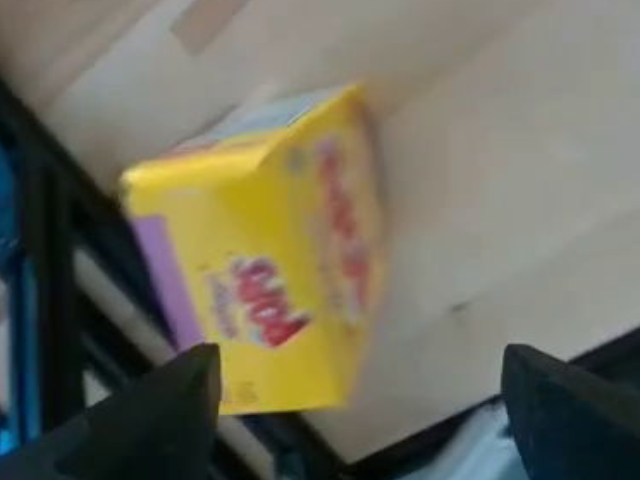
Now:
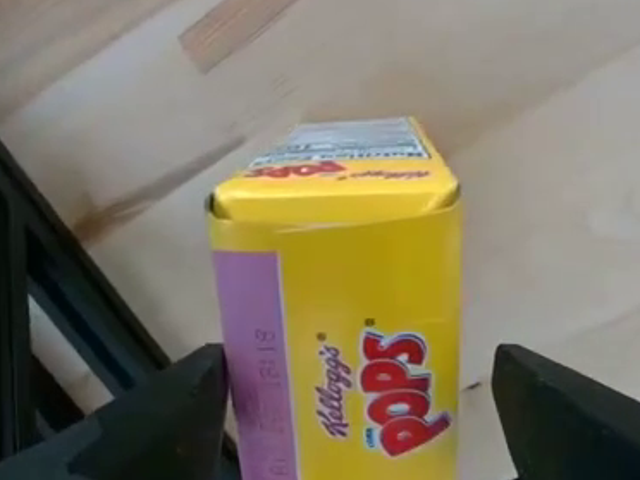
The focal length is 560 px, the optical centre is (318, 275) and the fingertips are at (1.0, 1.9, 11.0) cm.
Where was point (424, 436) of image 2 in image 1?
[289, 331]
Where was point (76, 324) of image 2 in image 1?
[121, 273]
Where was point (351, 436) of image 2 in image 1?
[241, 336]
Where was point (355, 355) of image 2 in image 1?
[228, 277]
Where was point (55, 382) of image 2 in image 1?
[111, 323]
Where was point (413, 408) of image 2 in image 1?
[278, 311]
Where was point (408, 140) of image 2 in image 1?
[299, 111]
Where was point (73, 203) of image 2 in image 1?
[108, 172]
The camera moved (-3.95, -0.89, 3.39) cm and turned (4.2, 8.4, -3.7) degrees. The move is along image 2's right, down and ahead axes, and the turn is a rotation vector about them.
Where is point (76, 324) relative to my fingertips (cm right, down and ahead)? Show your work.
In image 1: (121, 273)
Lens distortion: small
With the camera's turn undone = (121, 273) rotated by (-4.2, -8.4, 3.7) degrees = (22, 299)
Shift in x = 22 - 76 = -54 px
Pixels from centre = 22 - 318 = -296 px
Depth = (focal length * move right - pixels from centre * move ahead) / shift = (560 * (-3.95) - (-296) * 3.39) / (-54) = (-2212 - (-1003.44)) / (-54) = -1208.56 / (-54) = 22.4 cm
Right of the camera = (x - centre x) * depth / focal length = (76 - 318) * 22.4 / 560 = -9.7 cm
Down from the camera = (y - centre y) * depth / focal length = (324 - 275) * 22.4 / 560 = 2.0 cm
Offset = (right, down, depth) - fingertips = (-9.7, 2.0, 22.4) - (1.0, 1.9, 11.0) = (-10.7, 0.1, 11.4) cm
Is that point where the fingertips would close? no
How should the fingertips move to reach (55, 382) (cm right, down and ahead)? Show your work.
In image 1: (111, 323)
Lens distortion: small
With the camera's turn undone = (111, 323) rotated by (-4.2, -8.4, 3.7) degrees = (5, 352)
Shift in x = 5 - 55 = -50 px
Pixels from centre = 5 - 318 = -313 px
Depth = (focal length * move right - pixels from centre * move ahead) / shift = (560 * (-3.95) - (-313) * 3.39) / (-50) = (-2212 - (-1061.07)) / (-50) = -1150.93 / (-50) = 23.0 cm
Right of the camera = (x - centre x) * depth / focal length = (55 - 318) * 23.0 / 560 = -10.8 cm
Down from the camera = (y - centre y) * depth / focal length = (382 - 275) * 23.0 / 560 = 4.4 cm
Offset = (right, down, depth) - fingertips = (-10.8, 4.4, 23.0) - (1.0, 1.9, 11.0) = (-11.8, 2.5, 12.0) cm
Is that point where the fingertips would close? no
